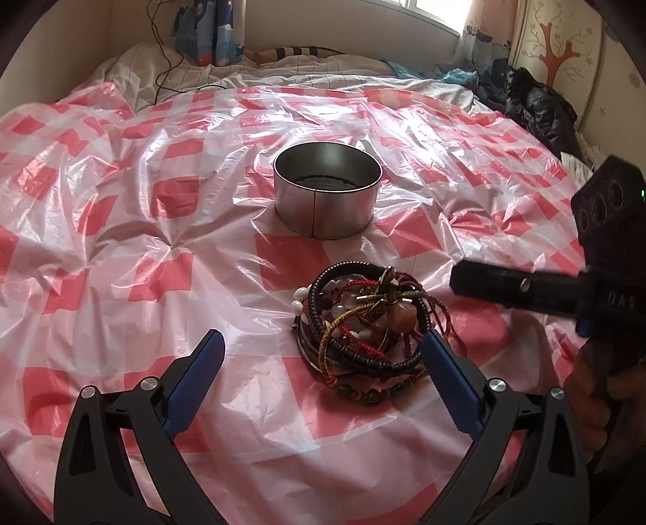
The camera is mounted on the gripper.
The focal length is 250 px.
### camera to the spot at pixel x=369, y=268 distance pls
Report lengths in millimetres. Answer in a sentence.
The camera is separated from the spot at pixel x=369, y=268 by 163 millimetres.

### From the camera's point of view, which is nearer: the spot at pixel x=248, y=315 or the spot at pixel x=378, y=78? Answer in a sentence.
Of the spot at pixel x=248, y=315 and the spot at pixel x=378, y=78, the shallower in depth is the spot at pixel x=248, y=315.

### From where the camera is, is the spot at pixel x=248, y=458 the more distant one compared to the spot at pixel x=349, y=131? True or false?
False

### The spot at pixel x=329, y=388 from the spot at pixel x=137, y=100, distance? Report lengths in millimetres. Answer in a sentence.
Taking depth into account, the spot at pixel x=329, y=388 and the spot at pixel x=137, y=100 are 789 millimetres apart.

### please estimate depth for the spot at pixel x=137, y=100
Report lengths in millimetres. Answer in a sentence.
From the viewpoint of this photo, the spot at pixel x=137, y=100 is 432 millimetres away.

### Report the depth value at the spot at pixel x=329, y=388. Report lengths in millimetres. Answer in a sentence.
From where the picture was taken, the spot at pixel x=329, y=388 is about 126 millimetres away.

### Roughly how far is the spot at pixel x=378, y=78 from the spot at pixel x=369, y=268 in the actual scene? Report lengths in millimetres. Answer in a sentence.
As the crow flies, the spot at pixel x=378, y=78 to the spot at pixel x=369, y=268 is 816 millimetres.

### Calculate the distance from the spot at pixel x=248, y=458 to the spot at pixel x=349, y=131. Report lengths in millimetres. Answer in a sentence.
Measured in 3D, the distance from the spot at pixel x=248, y=458 to the spot at pixel x=349, y=131 is 437 millimetres.

